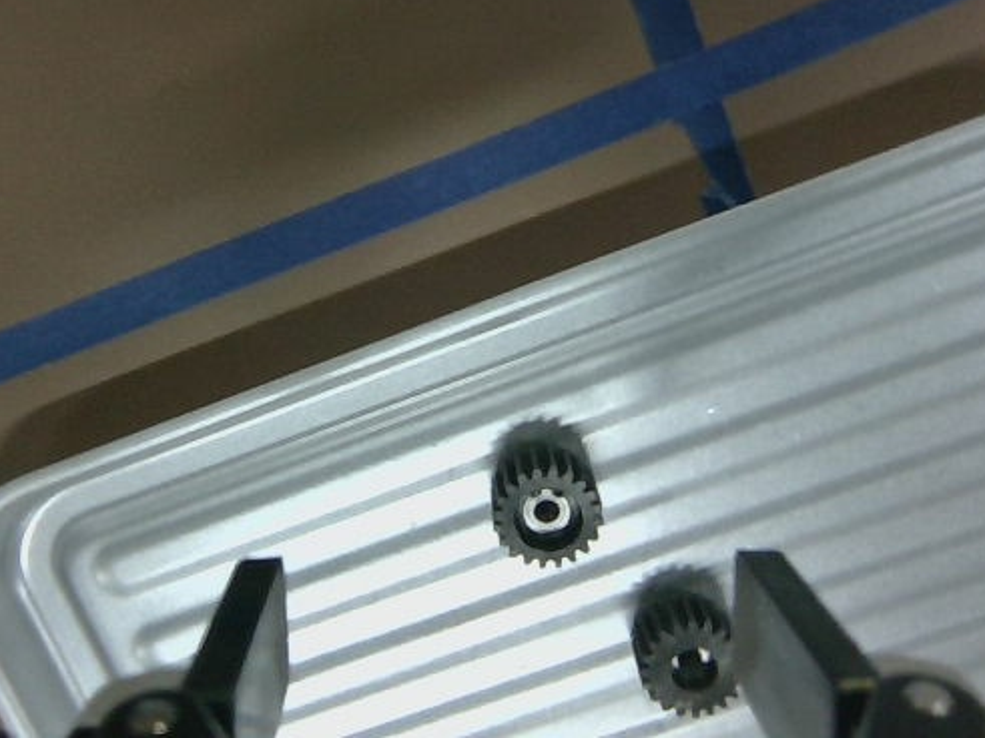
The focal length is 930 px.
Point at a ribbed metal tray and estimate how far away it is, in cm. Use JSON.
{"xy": [823, 376], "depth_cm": 18.2}
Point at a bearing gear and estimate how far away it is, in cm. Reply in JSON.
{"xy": [546, 508], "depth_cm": 18.5}
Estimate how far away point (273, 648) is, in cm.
13.5
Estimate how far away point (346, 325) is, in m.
0.185
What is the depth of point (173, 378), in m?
0.188
